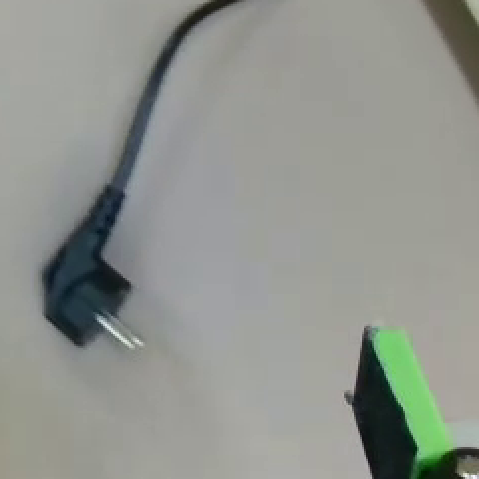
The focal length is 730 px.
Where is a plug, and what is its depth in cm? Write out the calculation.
Location: (87, 288)
Edges: (42, 277), (114, 268)
Size in the image = √((114 − 42)² + (277 − 268)²) = 73 px
Real size ≈ 3.1 cm
Distance = focal length × real size ÷ size in the image = 730 × 3.1 ÷ 73 = 31.0 cm
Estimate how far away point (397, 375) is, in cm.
11.5
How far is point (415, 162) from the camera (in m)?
0.373
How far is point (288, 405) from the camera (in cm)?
33.3
